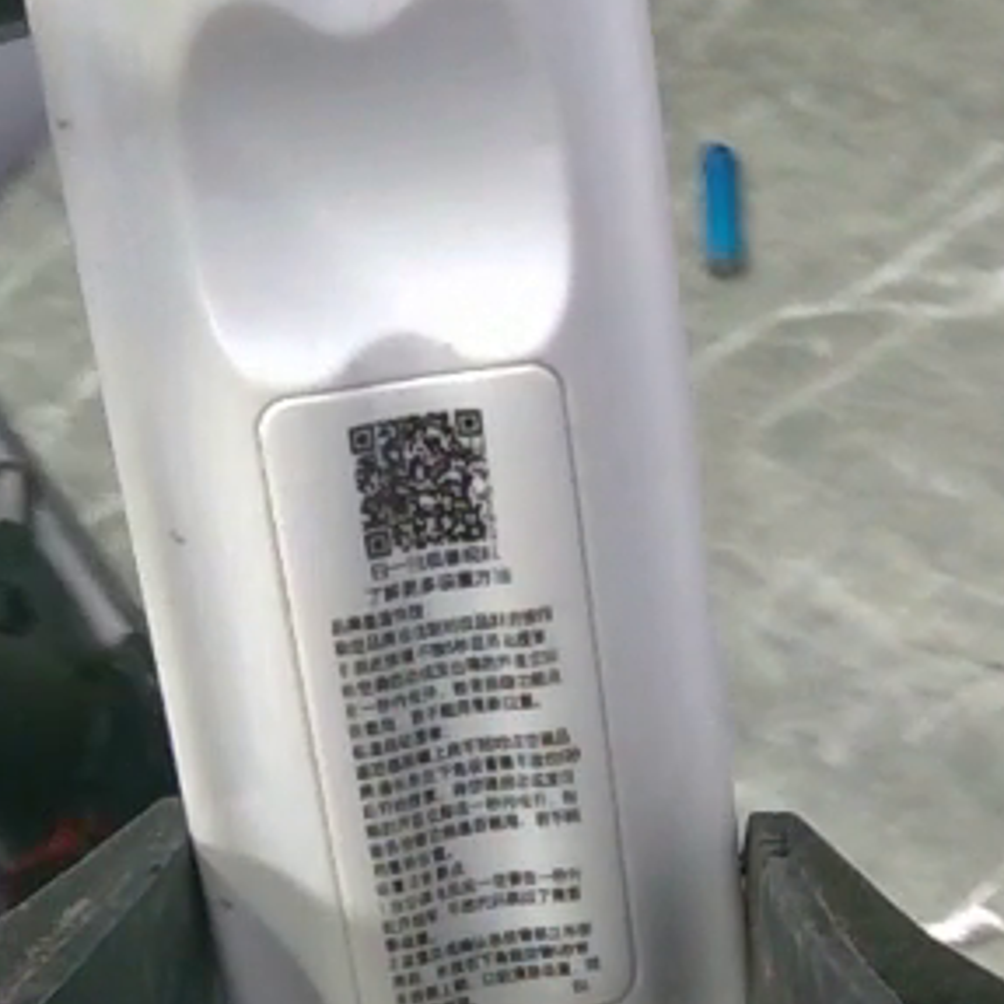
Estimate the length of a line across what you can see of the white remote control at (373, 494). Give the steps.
True span ≈ 4.7 cm
Endpoints: (130, 522), (693, 459)
Span in pixels = √((693 - 130)² + (522 - 459)²) = 567 px
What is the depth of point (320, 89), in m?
0.114
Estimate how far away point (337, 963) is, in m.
0.131
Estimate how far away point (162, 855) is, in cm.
12.8
